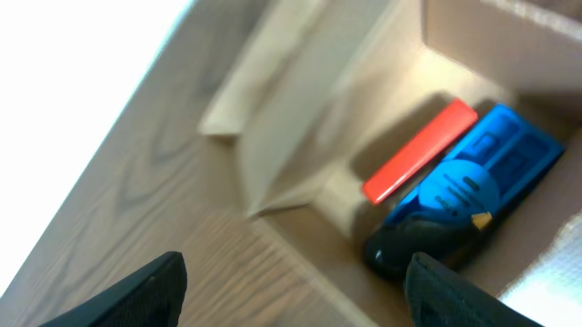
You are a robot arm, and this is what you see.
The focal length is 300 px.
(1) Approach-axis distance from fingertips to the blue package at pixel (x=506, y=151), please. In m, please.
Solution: Looks like 0.122 m.
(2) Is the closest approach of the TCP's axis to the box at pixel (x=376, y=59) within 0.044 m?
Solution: no
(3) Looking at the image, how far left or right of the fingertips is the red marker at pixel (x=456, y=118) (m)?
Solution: Roughly 0.119 m right for the red marker at pixel (x=456, y=118).
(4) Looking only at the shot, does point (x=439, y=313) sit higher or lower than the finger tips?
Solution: Point (x=439, y=313) is lower in the shot.
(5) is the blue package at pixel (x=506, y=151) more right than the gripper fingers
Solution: yes
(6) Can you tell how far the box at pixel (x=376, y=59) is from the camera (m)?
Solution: 0.203 m, roughly.
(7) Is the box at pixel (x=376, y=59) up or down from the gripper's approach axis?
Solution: In the tool frame, the vertical direction toward the box at pixel (x=376, y=59) is up.
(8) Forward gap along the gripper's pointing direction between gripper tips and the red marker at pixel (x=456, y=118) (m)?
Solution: Something like 0.135 m.
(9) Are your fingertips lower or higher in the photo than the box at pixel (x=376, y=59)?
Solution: In the photo, the fingertips appear lower than the box at pixel (x=376, y=59).
